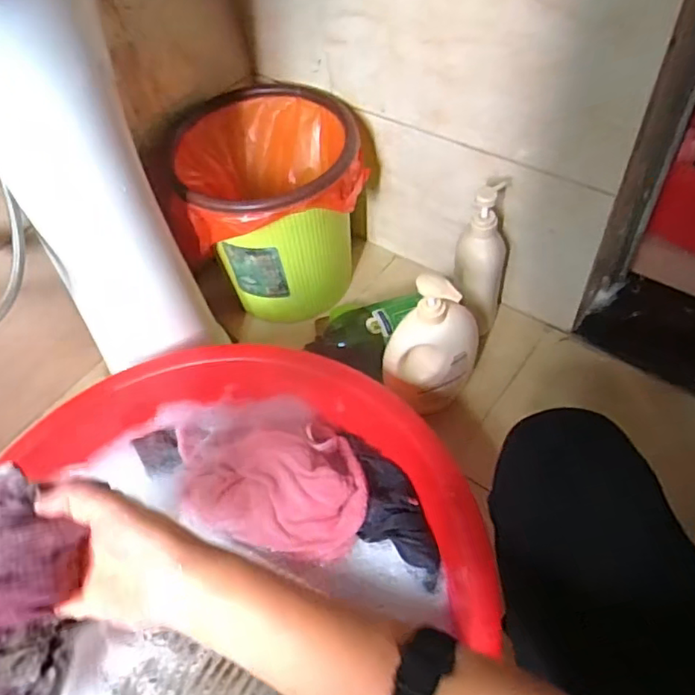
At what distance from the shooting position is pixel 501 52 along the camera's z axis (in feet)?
2.289

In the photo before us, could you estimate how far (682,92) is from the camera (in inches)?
27.11

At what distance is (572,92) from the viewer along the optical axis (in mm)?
665

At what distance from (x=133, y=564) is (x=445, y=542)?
1.242ft

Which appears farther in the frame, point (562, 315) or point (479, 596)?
point (562, 315)

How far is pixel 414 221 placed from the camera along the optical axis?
3.262ft

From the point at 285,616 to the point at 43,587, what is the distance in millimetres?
146

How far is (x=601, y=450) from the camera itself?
1.591 feet

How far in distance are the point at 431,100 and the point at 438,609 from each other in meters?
0.607

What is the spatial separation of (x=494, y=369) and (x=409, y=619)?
447 mm

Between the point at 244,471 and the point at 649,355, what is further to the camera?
the point at 649,355

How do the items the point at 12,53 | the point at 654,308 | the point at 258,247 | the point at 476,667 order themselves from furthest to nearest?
the point at 654,308 → the point at 258,247 → the point at 12,53 → the point at 476,667

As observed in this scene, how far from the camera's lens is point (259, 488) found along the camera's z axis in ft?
2.298

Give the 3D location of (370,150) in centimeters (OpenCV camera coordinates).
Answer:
(3.5, -30.4, 92.3)

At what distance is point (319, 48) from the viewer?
85.6 cm

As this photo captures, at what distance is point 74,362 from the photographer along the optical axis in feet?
3.105

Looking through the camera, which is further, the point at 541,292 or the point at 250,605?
the point at 541,292

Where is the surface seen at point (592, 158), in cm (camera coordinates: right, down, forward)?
(28.6, -22.0, 69.8)

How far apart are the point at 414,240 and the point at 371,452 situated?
1.438 ft

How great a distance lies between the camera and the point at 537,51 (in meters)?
0.675

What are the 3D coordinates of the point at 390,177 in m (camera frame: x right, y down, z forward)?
(0.068, -0.271, 0.953)

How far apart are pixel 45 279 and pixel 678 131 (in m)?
0.847

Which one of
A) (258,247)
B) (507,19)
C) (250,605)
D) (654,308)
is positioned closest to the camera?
(250,605)
